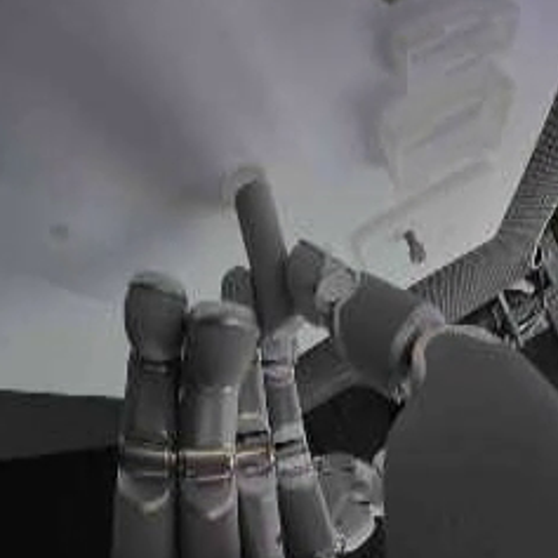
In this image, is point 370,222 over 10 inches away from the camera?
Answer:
No.
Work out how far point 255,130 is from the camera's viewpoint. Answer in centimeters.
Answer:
Depth: 12.5 centimeters.
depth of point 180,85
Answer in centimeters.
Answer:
Estimated at 10.0 centimeters.
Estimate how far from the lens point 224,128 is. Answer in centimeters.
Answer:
About 11.9 centimeters.
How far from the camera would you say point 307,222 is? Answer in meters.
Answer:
Roughly 0.184 meters from the viewpoint.
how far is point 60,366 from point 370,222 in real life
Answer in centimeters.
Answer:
21.2 centimeters
